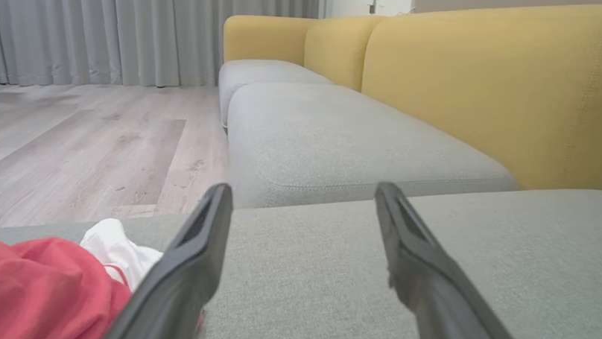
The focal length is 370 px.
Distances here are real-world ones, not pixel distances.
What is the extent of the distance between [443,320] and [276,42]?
2.82 m

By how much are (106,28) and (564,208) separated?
367.1cm

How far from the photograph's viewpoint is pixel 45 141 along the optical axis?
5.873 ft

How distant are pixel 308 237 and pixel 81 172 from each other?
4.588ft

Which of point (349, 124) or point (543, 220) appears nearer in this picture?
point (543, 220)

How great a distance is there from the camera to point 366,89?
5.427 ft

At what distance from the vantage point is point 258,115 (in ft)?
3.37

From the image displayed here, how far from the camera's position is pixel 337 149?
746mm

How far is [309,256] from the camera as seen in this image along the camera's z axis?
0.35m

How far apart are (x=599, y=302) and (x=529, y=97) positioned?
0.59m

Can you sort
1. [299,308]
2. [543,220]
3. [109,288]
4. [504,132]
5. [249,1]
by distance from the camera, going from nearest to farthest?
[109,288] < [299,308] < [543,220] < [504,132] < [249,1]

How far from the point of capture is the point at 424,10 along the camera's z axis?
1.76 m

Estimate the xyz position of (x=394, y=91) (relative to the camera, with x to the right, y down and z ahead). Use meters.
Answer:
(0.356, -0.298, 1.380)

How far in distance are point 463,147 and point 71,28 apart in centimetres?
352.6

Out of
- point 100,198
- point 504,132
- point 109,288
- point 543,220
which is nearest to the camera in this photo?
point 109,288

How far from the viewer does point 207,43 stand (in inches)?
135.30

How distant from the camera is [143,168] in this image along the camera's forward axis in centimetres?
154.2

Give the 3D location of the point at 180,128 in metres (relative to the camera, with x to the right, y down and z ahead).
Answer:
(-0.696, -0.238, 2.111)

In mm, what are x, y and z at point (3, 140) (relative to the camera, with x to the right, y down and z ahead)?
(-1481, -145, 1775)

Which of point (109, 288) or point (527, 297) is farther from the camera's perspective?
point (527, 297)

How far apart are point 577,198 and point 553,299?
34.2cm

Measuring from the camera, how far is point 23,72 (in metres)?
3.15

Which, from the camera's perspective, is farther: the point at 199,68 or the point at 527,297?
the point at 199,68
